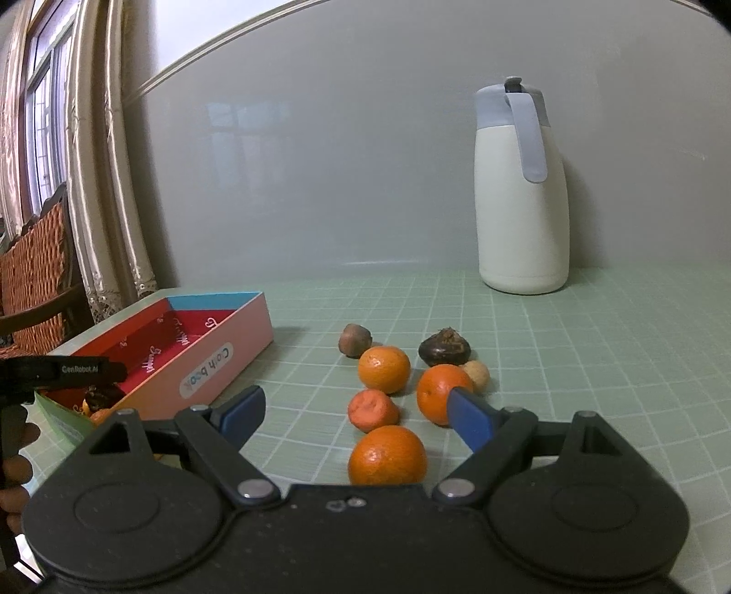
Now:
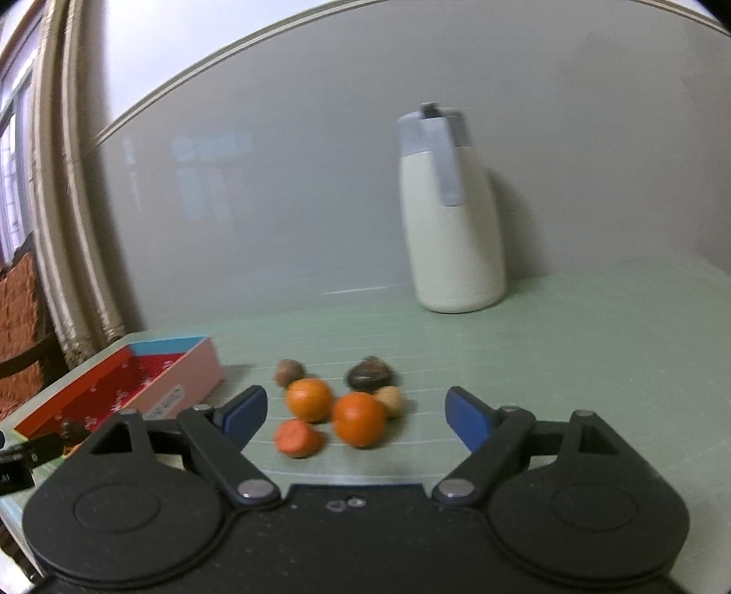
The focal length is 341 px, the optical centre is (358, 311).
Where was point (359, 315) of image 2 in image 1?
[416, 286]
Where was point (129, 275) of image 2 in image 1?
[166, 230]
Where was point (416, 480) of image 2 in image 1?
hidden
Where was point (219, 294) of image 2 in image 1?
[263, 254]
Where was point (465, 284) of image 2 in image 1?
[533, 265]
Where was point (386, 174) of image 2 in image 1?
[453, 145]
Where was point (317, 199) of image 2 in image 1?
[378, 163]
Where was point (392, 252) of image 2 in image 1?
[453, 226]
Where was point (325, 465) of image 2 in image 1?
hidden
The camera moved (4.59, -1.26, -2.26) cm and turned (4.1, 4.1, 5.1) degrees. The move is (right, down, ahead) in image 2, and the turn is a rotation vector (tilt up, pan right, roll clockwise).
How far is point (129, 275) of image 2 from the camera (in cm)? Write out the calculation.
Match in image 1: (166, 230)
Lens distortion: too large to triangulate
Estimated depth ≈ 72.6 cm
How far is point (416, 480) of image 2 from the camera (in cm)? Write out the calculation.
Match in image 1: hidden, so can't triangulate
Estimated depth ≈ 19.0 cm
